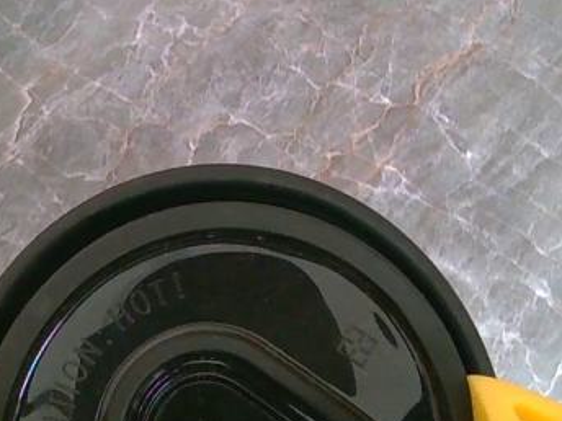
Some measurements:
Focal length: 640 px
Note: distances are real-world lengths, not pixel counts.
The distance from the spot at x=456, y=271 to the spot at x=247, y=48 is 9.7 centimetres.
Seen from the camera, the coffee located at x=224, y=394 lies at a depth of 9.0 centimetres.
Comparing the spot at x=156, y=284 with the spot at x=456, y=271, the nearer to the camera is the spot at x=156, y=284.
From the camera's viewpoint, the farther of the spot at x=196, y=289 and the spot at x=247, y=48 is the spot at x=247, y=48.
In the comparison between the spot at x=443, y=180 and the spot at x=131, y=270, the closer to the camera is the spot at x=131, y=270.
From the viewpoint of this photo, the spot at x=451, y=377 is 9.4 centimetres away.
